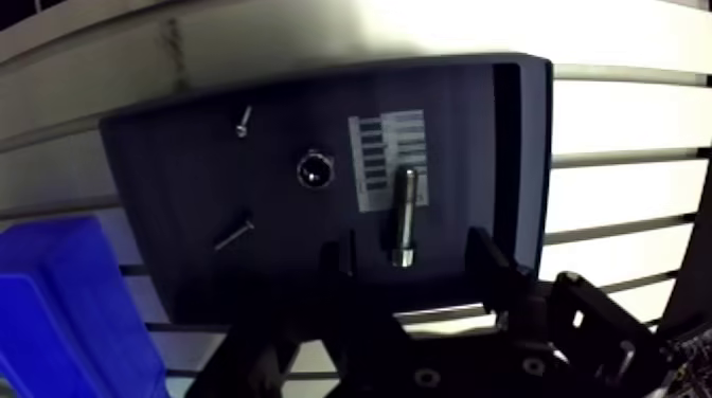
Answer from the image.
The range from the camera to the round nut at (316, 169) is 194 millimeters.
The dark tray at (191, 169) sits 201 millimeters from the camera.
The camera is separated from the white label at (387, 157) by 197 millimeters.
